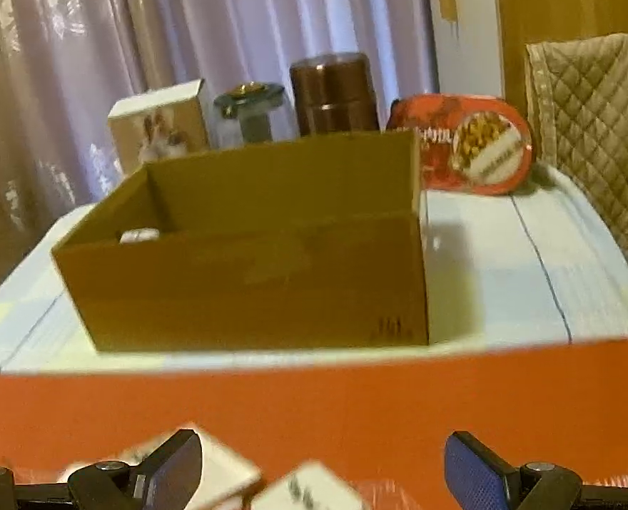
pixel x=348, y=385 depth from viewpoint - 42.1 centimeters
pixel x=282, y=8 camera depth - 144.2 centimeters
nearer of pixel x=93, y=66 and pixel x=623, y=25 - pixel x=623, y=25
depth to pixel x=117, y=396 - 45.6 centimeters
